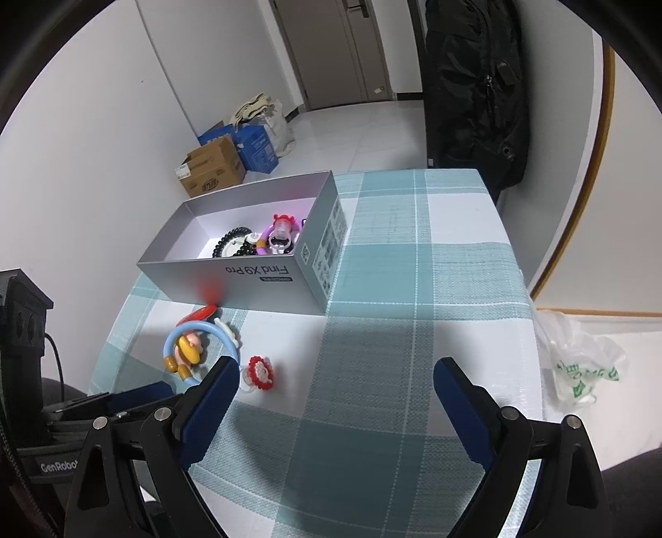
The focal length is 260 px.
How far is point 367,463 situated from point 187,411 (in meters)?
0.099

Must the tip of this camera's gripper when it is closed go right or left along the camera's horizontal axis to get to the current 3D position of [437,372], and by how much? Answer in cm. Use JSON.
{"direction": "right", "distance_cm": 4.2}

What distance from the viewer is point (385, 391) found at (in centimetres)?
14.0

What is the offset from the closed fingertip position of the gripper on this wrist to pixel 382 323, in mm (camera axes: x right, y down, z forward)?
(29, -13, 39)

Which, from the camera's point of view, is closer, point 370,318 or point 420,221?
point 370,318

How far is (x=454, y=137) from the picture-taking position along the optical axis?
1.123 feet

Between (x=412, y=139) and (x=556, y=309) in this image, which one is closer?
(x=556, y=309)

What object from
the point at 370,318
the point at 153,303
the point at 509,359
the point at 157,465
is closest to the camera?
the point at 157,465

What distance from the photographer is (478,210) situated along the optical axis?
208mm

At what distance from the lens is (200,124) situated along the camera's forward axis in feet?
3.385

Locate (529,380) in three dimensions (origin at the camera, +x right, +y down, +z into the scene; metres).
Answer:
(0.117, 0.056, 0.115)

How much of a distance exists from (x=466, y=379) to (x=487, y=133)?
0.387 m

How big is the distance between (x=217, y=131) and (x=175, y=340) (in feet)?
4.199

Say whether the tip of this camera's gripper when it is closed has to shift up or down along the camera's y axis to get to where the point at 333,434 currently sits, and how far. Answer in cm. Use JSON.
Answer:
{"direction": "down", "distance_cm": 4.8}

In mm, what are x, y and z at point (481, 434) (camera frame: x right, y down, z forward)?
(45, 46, 61)

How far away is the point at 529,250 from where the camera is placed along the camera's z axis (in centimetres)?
36.1

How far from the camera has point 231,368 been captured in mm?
98

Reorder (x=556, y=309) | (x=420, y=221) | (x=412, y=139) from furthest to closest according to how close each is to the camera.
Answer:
(x=412, y=139) → (x=556, y=309) → (x=420, y=221)

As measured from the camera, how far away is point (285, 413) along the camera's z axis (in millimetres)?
145

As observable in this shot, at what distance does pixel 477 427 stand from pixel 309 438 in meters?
0.102

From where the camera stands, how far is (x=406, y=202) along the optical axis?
0.239 m

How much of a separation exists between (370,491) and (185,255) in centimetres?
28.2

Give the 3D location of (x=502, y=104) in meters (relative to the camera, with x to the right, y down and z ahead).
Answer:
(0.241, -0.266, 0.240)

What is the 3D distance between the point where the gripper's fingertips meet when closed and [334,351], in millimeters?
35

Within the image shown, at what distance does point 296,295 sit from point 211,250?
0.165 m

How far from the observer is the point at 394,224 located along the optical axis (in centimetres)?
22.4

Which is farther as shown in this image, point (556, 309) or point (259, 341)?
point (556, 309)
